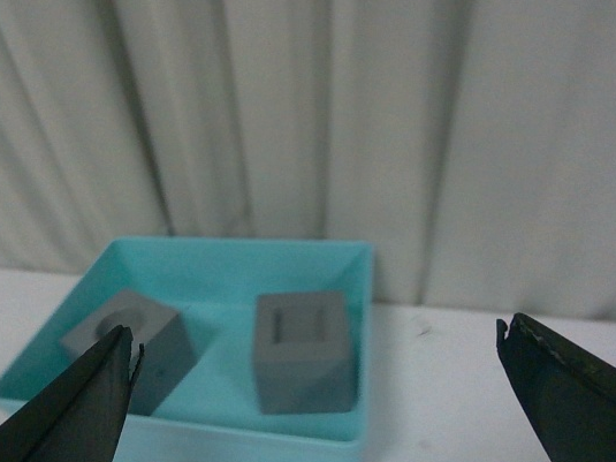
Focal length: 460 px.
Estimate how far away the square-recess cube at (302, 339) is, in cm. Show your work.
Actual size ≈ 11.3 cm
Edges: (301, 293), (306, 413)
Size in pixels = √((306 - 301)² + (413 - 293)²) = 120 px
Depth = focal length · actual size / size in pixels = 460 · 11.3 / 120 = 43.3 cm
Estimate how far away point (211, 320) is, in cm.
56.3
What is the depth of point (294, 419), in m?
0.438
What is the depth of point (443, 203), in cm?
44.3
